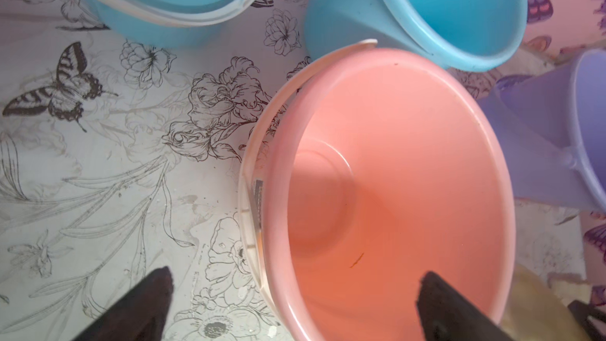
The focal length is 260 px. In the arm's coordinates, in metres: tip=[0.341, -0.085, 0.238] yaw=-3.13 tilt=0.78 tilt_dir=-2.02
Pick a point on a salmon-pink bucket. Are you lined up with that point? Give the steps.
Salmon-pink bucket: pixel (376, 193)
Where the gripper would land if lowered straight down: (257, 256)
Offset right in the image ≈ 0.168 m
Offset up in the image ≈ 0.033 m
Image right, in the arm's axes = (cos(yaw), sin(yaw)) = (cos(-3.13), sin(-3.13)) = (-1.000, -0.012)
Image up, in the arm's axes = (-sin(yaw), cos(yaw)) = (0.012, -1.000)
Move = offset right × image right + offset up × image up = 0.168 × (-1.000, -0.012) + 0.033 × (0.012, -1.000) = (-0.168, -0.035) m
New position = tip + move = (0.341, -0.085) + (-0.168, -0.035) = (0.173, -0.120) m
Distance to move = √((-0.168)² + (-0.035)²) = 0.172 m
Lined up (within 0.02 m)? 0.172 ≥ 0.02, so no
